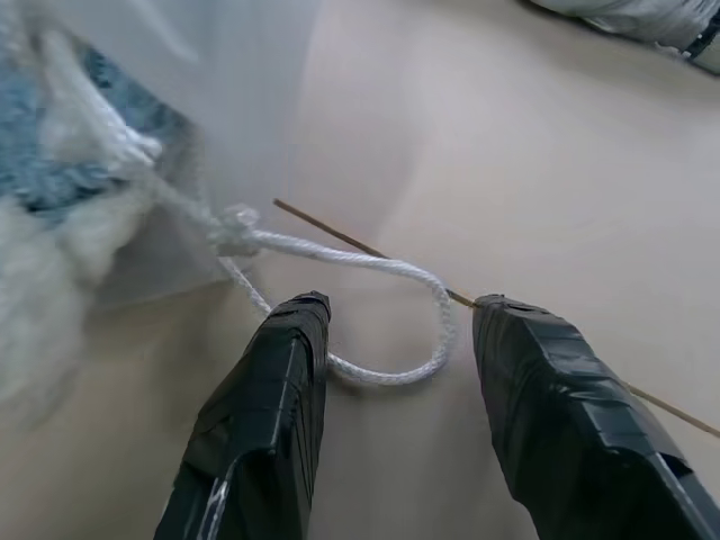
point (450, 295) camera depth: 4.4 in
line length point (236, 314) to point (404, 227): 2.0 in
point (402, 135) range from camera: 5.9 in
point (404, 227) distance from lens: 5.0 in
nearer the camera, point (492, 270) or point (84, 191): point (84, 191)
point (236, 314) camera range: 4.1 in
lens-to-point (548, 397) distance: 2.5 in
